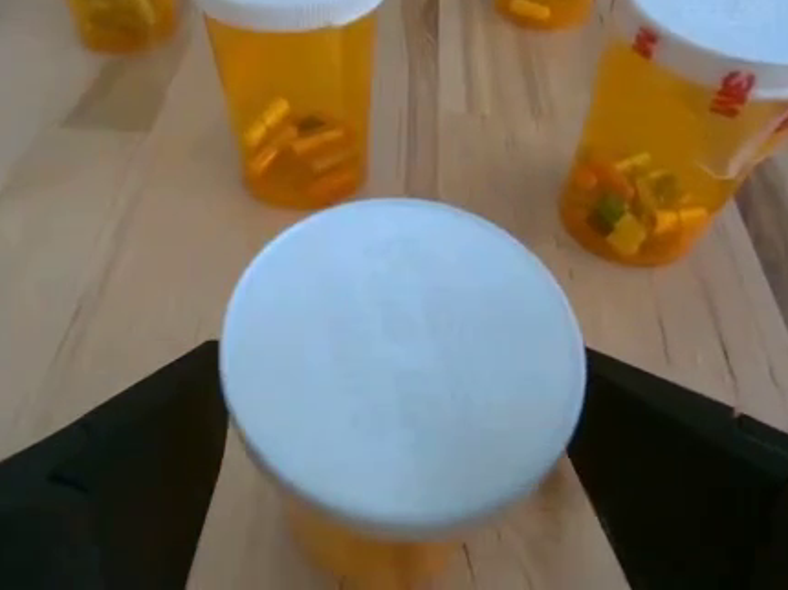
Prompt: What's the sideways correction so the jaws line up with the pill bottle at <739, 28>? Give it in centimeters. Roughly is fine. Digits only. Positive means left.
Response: -7

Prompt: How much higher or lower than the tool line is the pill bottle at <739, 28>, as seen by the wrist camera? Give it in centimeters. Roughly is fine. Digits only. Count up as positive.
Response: +6

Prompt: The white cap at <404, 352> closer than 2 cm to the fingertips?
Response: no

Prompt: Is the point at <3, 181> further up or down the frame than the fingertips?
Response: up

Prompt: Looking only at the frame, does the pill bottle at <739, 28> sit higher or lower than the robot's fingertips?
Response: higher

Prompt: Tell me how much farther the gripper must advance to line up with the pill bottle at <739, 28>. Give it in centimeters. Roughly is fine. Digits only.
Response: 3

